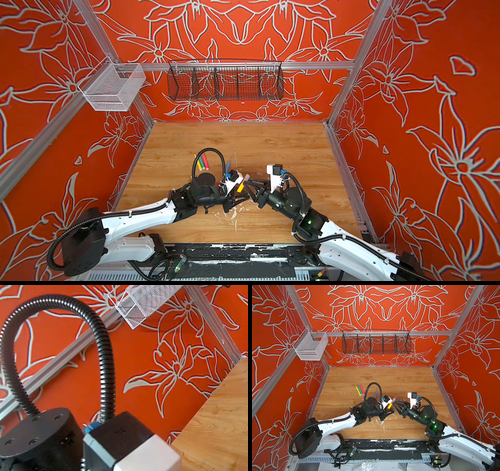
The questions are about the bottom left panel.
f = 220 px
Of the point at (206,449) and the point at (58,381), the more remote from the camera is the point at (58,381).
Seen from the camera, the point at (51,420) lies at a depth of 0.202 m.
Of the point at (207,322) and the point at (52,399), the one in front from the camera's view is the point at (52,399).
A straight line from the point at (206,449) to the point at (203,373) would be 0.362 m long.
